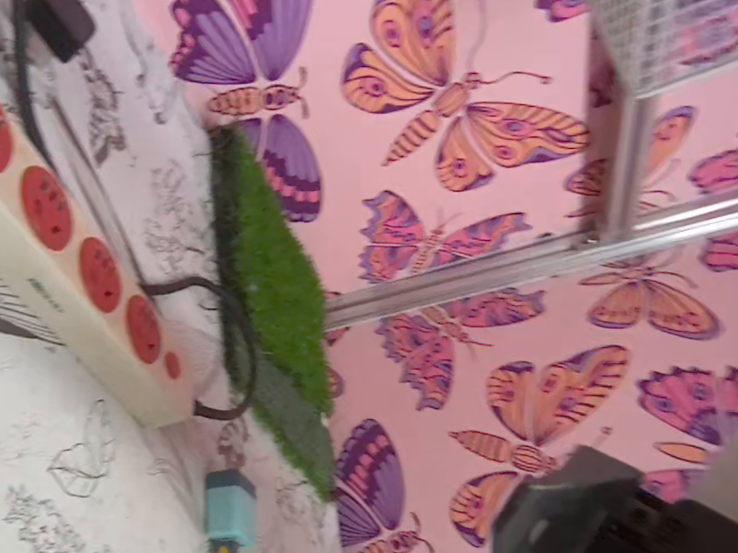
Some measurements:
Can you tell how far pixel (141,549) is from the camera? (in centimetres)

30.4 centimetres, roughly.

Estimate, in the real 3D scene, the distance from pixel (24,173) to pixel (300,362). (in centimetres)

Close to 46.8 centimetres.

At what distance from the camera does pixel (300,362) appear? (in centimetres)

Approximately 68.0 centimetres.

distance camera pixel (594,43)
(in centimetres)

Pixel (594,43) sits about 71.9 centimetres away.

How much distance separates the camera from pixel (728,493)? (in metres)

0.230 metres or so.

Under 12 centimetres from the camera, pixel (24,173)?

no

